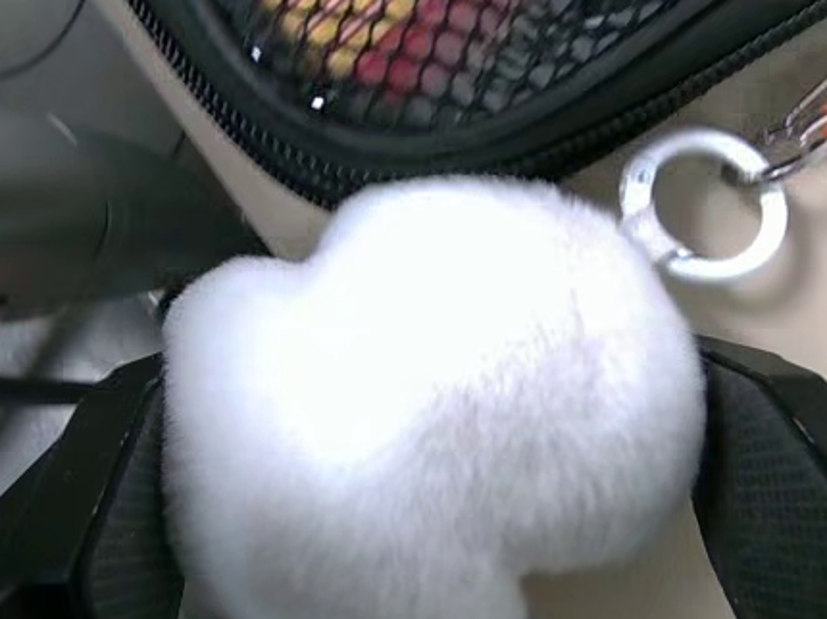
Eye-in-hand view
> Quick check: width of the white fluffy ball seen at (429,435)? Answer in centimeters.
Roughly 6.0cm.
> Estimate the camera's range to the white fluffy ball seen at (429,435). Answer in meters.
Roughly 0.071m.
